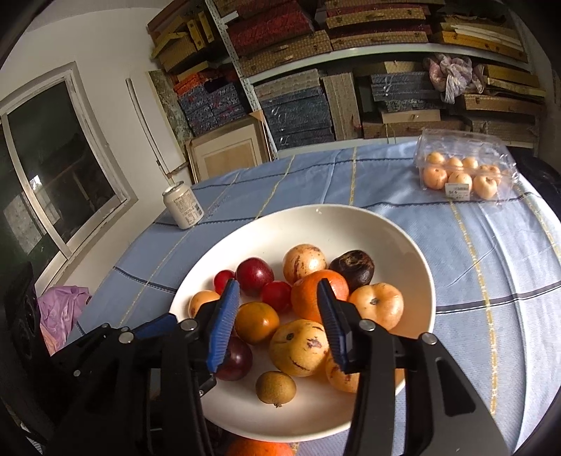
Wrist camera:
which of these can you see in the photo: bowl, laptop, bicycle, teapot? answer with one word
bowl
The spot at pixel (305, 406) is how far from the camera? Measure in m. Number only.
0.116
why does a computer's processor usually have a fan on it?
the fan blows away heat so the processor doesn't get too hot.
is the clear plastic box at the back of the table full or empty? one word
full
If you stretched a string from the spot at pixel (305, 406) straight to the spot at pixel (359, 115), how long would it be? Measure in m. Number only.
1.280
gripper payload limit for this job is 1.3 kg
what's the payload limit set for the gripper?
1.3 kg
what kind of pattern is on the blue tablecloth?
yellow and dark stripes
